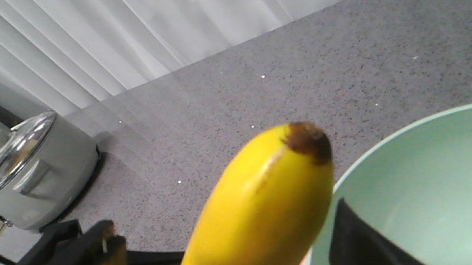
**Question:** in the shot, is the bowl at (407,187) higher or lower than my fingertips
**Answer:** In the shot, the bowl at (407,187) appears higher than the fingertips.

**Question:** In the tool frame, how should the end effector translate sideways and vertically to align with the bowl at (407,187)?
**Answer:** Shift 13.5 cm right and 6.4 cm down.

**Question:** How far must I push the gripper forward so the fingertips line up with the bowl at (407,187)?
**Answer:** 15.9 cm ahead.

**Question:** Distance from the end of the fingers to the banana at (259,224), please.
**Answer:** 1.6 cm in a straight line.

